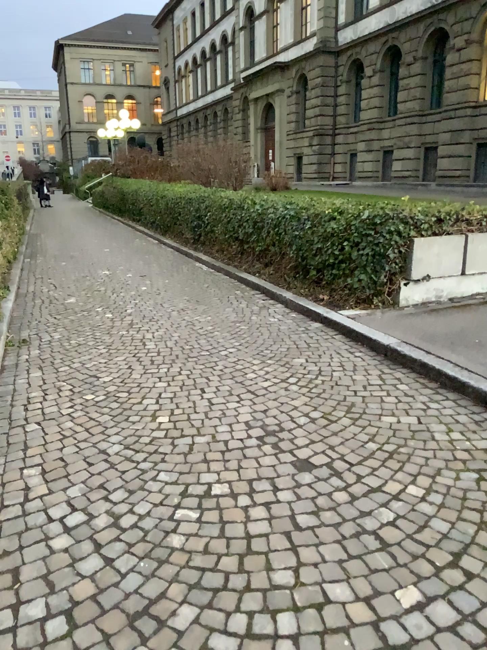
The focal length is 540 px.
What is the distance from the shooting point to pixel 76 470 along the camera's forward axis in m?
2.79

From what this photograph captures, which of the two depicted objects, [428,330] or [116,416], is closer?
[116,416]

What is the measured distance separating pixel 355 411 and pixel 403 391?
0.49 m

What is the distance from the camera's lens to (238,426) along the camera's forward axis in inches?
127

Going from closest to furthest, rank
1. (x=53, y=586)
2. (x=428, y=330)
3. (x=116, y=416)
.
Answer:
(x=53, y=586) → (x=116, y=416) → (x=428, y=330)

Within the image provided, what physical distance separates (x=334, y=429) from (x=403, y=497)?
746mm

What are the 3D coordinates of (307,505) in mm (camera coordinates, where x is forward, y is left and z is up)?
(2447, -294, -855)

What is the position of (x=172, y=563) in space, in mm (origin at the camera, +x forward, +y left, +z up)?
(2098, 274, -961)

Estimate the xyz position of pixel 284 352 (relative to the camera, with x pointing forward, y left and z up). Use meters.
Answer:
(4.53, -0.35, -0.30)

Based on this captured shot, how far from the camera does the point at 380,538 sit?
2213 mm

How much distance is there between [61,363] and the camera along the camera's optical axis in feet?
14.4

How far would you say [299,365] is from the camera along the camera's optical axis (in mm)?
4242

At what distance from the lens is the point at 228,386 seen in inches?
151

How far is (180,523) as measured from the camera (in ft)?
7.68

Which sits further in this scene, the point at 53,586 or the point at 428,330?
the point at 428,330

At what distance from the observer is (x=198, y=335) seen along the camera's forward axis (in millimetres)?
4992

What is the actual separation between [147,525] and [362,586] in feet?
3.06

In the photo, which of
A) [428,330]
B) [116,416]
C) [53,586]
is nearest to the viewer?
[53,586]

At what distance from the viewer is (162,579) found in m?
2.02

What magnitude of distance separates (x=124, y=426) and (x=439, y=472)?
5.89 ft

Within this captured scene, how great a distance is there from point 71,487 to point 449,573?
1734mm

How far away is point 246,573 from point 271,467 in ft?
2.60
